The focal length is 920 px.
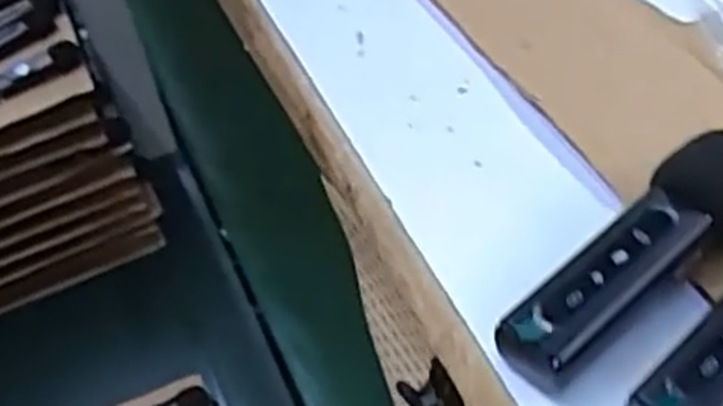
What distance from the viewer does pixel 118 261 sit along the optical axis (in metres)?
0.835

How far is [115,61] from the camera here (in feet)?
2.762

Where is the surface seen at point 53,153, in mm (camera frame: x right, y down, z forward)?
(-233, -35, 742)

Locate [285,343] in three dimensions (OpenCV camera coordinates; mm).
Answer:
(-60, 116, 756)

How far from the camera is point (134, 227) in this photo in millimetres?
821

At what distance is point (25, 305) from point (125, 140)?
190mm

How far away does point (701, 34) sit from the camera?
0.231 metres

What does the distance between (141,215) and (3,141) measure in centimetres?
13.0

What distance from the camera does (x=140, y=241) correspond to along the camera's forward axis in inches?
32.81

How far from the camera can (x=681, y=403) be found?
13.9 cm

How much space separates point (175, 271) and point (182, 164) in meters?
0.141

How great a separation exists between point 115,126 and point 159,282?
145 millimetres

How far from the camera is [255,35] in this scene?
26.3cm

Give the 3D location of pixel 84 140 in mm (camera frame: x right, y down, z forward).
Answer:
(-210, -46, 741)

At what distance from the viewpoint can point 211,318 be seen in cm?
78.5

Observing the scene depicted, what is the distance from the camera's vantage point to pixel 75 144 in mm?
741
